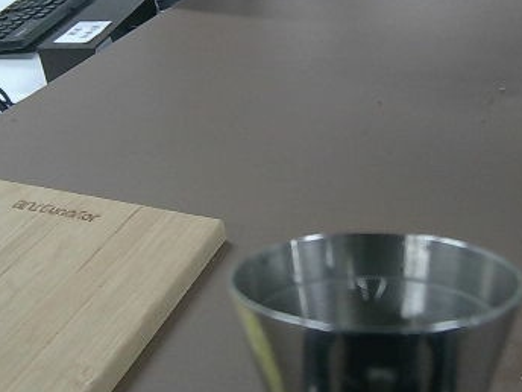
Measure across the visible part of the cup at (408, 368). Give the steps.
Real span ≈ 3.6 cm
Opposite edges: (260, 368), (496, 368)
Apparent span = 496 - 260 = 236 px
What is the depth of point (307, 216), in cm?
50.0
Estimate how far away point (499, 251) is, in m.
0.45
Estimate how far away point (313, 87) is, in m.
0.69
